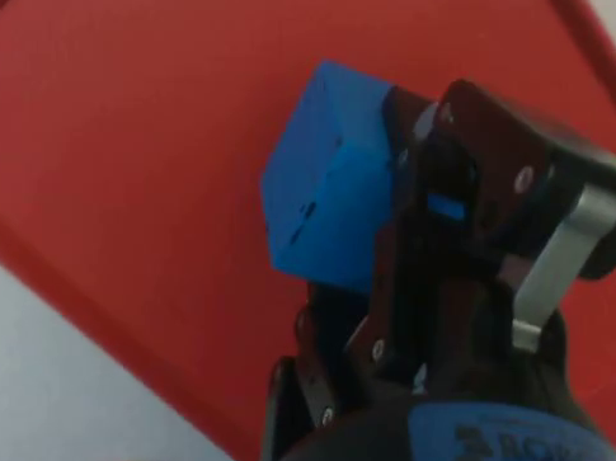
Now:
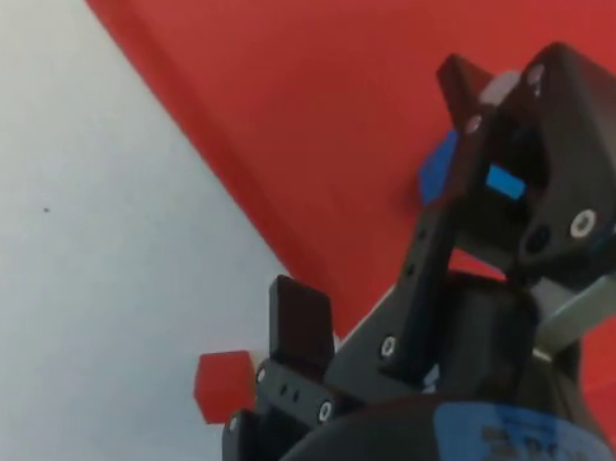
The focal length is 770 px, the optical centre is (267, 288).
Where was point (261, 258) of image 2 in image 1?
[117, 370]
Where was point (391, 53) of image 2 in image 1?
[177, 161]
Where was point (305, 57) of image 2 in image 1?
[98, 176]
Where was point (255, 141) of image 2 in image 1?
[76, 260]
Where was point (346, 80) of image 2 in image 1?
[143, 191]
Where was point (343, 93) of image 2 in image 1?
[144, 203]
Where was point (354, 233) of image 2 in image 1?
[198, 331]
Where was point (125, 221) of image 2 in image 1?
out of view
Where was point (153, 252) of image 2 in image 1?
[11, 380]
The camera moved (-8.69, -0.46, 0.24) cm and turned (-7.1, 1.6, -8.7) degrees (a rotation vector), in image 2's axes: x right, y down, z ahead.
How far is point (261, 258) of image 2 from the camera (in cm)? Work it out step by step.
In image 1: (117, 370)
Lens distortion: small
Without the rotation = (117, 370) rotated by (7.1, -1.6, 8.7) degrees = (92, 250)
Shift in x = 92 - 261 = -169 px
Pixels from centre = 92 - 267 = -175 px
Depth = (focal length × move right - pixels from centre × move ahead) / shift = (770 × (-8.69) - (-175) × 0.24) / (-169) = (-6691.3 - (-42)) / (-169) = -6649.3 / (-169) = 39.3 cm
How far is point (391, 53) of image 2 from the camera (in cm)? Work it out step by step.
In image 1: (177, 161)
Lens distortion: small
Without the rotation = (177, 161) rotated by (7.1, -1.6, 8.7) degrees = (181, 46)
Shift in x = 181 - 391 = -210 px
Pixels from centre = 181 - 267 = -86 px
Depth = (focal length × move right - pixels from centre × move ahead) / shift = (770 × (-8.69) - (-86) × 0.24) / (-210) = (-6691.3 - (-20.64)) / (-210) = -6670.66 / (-210) = 31.8 cm
